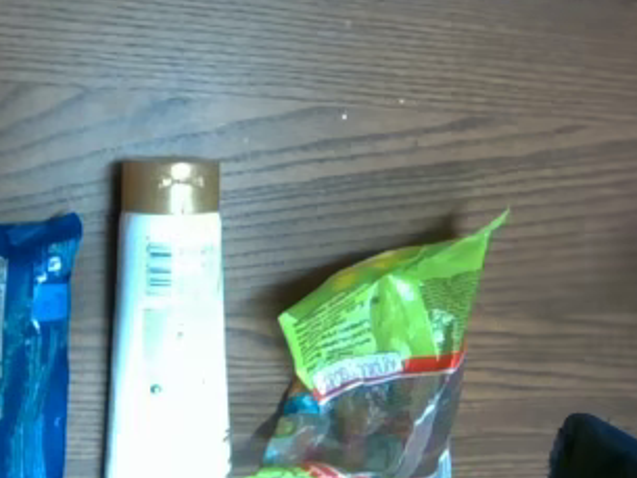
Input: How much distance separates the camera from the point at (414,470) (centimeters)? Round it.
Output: about 39cm
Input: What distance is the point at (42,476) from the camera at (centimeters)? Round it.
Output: about 31cm
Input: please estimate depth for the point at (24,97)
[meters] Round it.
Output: about 0.32m
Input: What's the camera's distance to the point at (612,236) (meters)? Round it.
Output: about 0.48m
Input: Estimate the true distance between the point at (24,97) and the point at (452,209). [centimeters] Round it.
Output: about 25cm
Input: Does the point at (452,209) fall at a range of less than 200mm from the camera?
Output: no
